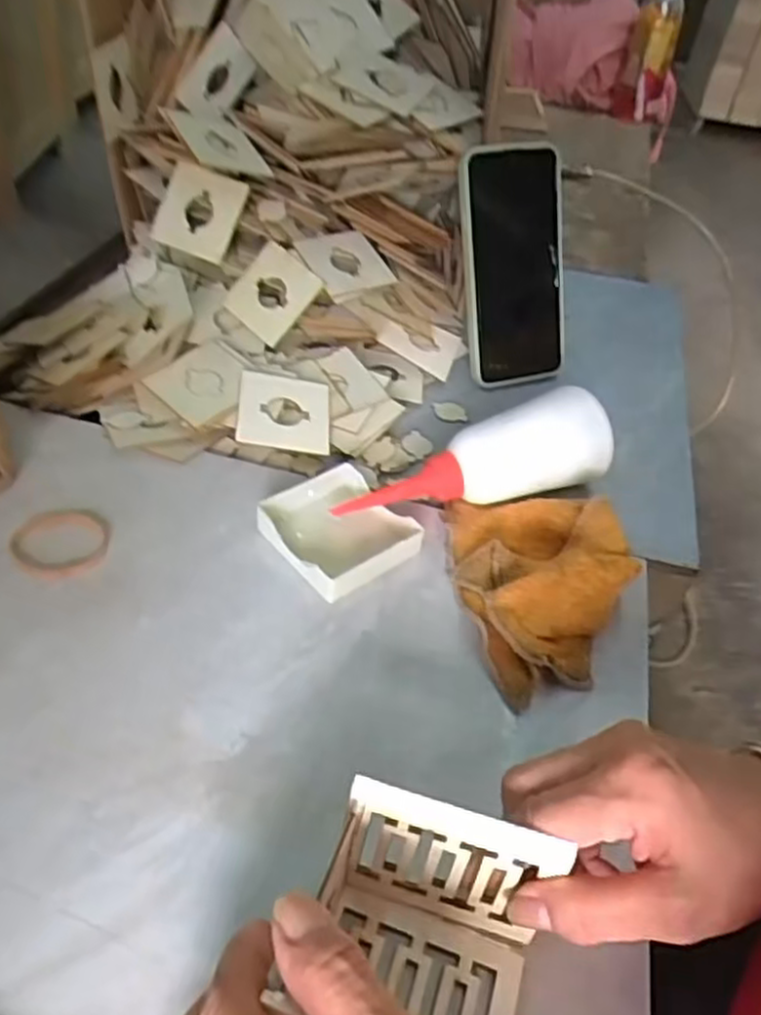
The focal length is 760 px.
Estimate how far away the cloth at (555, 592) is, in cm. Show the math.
Endpoints: (524, 499), (524, 712)
Physical size: about 12.0 cm
Apparent size = 712 - 499 = 213 px
Depth = focal length * physical size / apparent size = 760 * 12.0 / 213 = 42.8 cm
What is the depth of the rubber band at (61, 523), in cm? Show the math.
Endpoints: (8, 545), (111, 535)
Physical size: about 6.0 cm
Apparent size = sqrt((111 - 8)^2 + (545 - 535)^2) = 103 px
Depth = focal length * physical size / apparent size = 760 * 6.0 / 103 = 44.3 cm
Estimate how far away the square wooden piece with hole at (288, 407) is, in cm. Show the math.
Endpoints: (237, 413), (329, 413)
Physical size: about 6.3 cm
Apparent size = 329 - 237 = 92 px
Depth = focal length * physical size / apparent size = 760 * 6.3 / 92 = 52.0 cm
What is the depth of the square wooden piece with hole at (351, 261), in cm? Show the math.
Endpoints: (294, 243), (395, 281)
Physical size: about 8.5 cm
Apparent size = sqrt((395 - 294)^2 + (281 - 243)^2) = 108 px
Depth = focal length * physical size / apparent size = 760 * 8.5 / 108 = 59.8 cm
